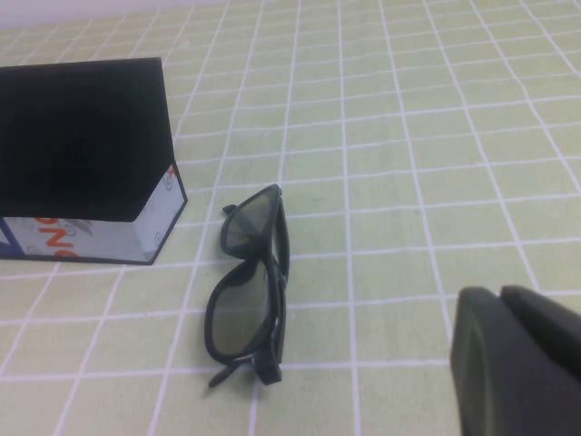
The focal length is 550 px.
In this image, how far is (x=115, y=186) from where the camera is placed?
1.190 feet

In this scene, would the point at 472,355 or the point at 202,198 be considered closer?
the point at 472,355

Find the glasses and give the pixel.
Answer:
(243,323)

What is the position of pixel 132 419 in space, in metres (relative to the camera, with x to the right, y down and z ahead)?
(-0.076, 0.093, 0.271)

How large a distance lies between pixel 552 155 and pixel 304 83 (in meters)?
0.24

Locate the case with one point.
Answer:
(83, 146)

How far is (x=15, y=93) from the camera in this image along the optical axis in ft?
1.24

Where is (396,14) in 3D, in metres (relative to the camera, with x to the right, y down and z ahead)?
(0.119, -0.238, 0.615)

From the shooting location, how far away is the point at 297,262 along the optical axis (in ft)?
1.09

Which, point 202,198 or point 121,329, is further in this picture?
point 202,198

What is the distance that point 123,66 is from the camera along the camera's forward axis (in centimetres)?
36.0

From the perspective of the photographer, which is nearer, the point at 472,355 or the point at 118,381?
the point at 472,355

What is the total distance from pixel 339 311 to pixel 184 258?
11.1 cm

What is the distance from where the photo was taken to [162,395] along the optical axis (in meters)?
0.28

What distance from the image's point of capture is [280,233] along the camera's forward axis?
0.34 metres

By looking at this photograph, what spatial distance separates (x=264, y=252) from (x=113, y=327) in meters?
0.10

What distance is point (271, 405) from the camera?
0.27 meters

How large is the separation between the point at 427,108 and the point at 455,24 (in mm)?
175

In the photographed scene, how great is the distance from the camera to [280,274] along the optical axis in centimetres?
32.3
